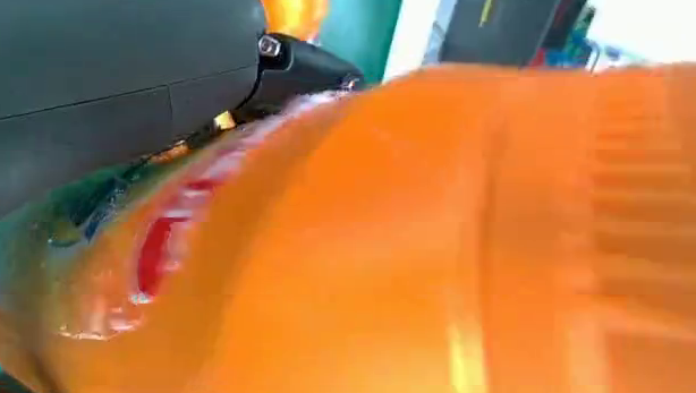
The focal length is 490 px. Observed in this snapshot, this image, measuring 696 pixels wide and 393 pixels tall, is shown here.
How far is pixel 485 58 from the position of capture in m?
1.056

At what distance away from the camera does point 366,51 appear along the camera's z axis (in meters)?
0.766

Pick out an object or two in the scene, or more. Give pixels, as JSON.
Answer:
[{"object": "bottle", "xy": [464, 276]}]

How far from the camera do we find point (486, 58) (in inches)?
41.48

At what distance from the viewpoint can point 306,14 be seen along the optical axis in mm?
458
